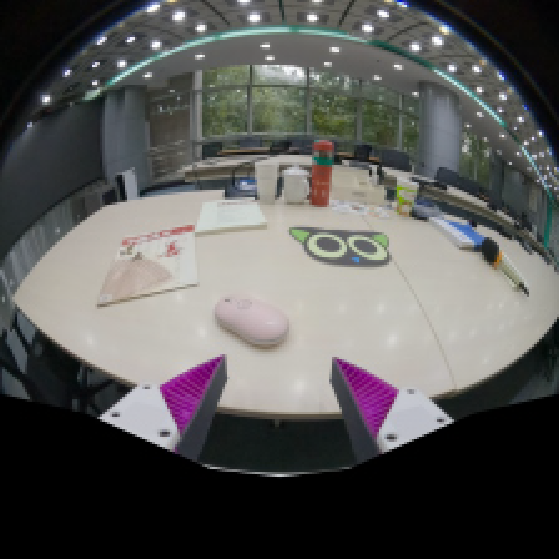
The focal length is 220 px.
**Question:** Would you say the mouse at (258, 323) is wider than 2 cm?
Options: Yes | No
**Answer:** Yes

**Question:** What depth does the camera see the white kettle at?
Options: 44 cm | 63 cm | 90 cm
**Answer:** 63 cm

